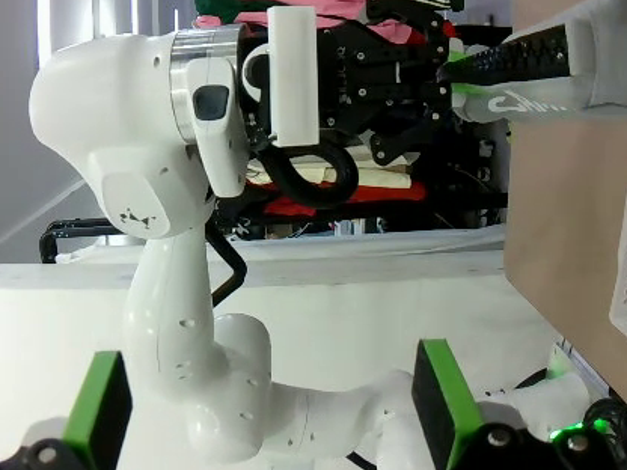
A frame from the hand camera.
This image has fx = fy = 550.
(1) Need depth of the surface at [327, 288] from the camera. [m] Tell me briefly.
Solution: Approximately 1.88 m.
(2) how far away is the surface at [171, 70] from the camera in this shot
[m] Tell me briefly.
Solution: The surface at [171, 70] sits about 0.35 m away.
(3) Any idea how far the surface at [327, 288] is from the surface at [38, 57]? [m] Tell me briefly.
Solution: Best guess: 2.17 m.
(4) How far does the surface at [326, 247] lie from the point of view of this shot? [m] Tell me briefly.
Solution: It's roughly 2.25 m from the lens.
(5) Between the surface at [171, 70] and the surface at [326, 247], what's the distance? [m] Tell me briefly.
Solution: Close to 1.91 m.
